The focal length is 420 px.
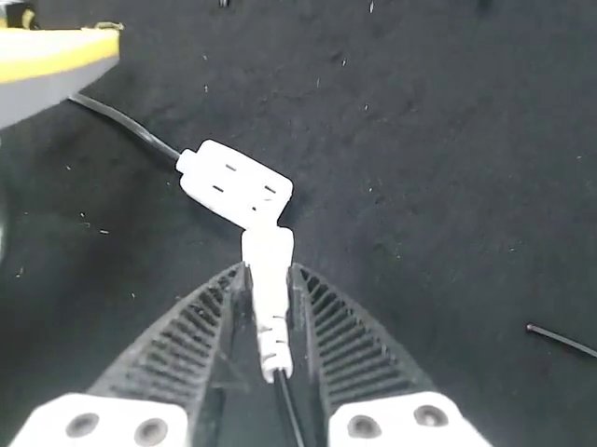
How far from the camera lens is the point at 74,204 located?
0.208 metres

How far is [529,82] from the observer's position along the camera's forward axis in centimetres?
23.1

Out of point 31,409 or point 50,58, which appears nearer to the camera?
point 50,58

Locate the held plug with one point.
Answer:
(269, 250)

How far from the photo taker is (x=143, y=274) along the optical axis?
20.5cm

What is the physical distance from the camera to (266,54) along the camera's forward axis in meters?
0.225

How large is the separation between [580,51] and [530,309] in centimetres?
14.7

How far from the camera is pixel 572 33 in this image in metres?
0.237

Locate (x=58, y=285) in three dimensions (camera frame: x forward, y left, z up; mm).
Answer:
(202, 112, -33)

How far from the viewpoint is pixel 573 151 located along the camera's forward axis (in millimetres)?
226

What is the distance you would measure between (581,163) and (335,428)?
22.1 centimetres

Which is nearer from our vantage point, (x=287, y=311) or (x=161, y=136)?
(x=287, y=311)

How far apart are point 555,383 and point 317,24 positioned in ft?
0.721

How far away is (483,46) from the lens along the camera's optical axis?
23.3 cm

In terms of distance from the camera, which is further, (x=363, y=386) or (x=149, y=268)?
(x=149, y=268)

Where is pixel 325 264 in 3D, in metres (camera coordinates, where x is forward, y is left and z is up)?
(0.210, -0.016, -0.024)

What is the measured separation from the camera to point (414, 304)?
210 mm

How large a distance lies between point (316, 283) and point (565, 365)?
0.542 feet
